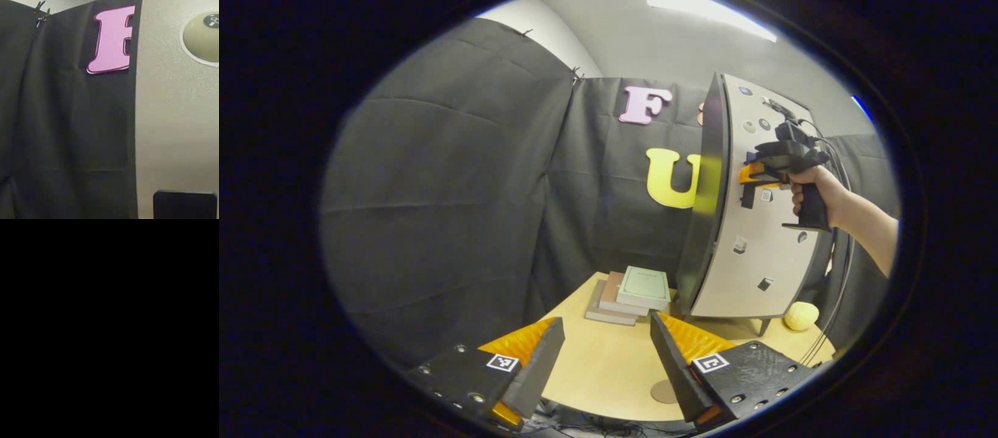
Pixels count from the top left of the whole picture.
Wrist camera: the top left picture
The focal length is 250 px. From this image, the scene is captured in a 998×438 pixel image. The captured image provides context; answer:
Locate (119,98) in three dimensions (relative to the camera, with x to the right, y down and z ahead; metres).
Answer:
(0.034, -0.043, 0.854)

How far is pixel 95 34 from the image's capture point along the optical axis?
3.188 feet

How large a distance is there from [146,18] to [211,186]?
0.136 m

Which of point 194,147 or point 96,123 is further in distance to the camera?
point 96,123

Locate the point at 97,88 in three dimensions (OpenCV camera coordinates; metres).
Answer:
(-0.048, -0.087, 0.893)

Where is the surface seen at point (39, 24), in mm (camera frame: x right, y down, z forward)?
(-372, -487, 1092)

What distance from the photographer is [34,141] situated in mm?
909

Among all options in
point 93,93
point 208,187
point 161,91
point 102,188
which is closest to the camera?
point 208,187

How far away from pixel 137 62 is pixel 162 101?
36mm

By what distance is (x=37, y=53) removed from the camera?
1032mm

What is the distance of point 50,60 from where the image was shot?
996 millimetres

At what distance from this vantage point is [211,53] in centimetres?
13.3

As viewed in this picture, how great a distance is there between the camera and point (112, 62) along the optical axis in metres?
0.902

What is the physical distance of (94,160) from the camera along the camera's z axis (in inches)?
32.05

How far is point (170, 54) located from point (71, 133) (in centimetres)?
76.1

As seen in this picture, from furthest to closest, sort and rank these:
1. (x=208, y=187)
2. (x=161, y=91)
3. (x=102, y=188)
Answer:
1. (x=102, y=188)
2. (x=161, y=91)
3. (x=208, y=187)

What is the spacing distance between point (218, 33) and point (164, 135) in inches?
3.19

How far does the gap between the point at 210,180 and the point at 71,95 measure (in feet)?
2.733

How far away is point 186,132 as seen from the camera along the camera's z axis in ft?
0.424

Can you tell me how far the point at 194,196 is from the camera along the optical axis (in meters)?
0.090

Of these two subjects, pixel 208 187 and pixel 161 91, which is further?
pixel 161 91

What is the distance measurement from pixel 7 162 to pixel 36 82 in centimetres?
37.9

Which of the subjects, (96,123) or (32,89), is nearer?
(96,123)
